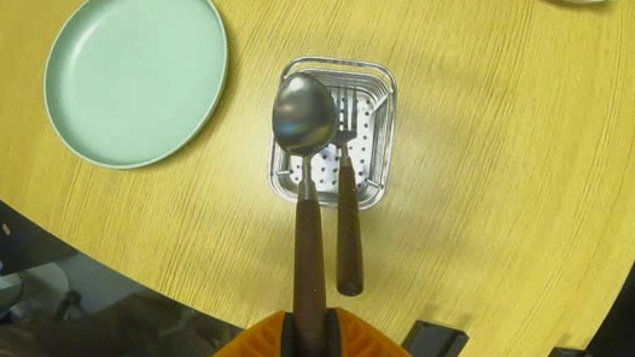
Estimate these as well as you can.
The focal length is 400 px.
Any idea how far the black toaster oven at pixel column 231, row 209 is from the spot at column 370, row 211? I can't spot any black toaster oven.
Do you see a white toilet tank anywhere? No
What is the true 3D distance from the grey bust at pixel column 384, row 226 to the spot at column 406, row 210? I don't see the grey bust anywhere in the frame.
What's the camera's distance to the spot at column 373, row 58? About 346 mm from the camera.
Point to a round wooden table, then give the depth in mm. column 487, row 194, 345 mm
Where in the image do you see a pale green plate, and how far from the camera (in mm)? column 138, row 71, 350 mm
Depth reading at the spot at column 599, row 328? It's about 345 mm away.
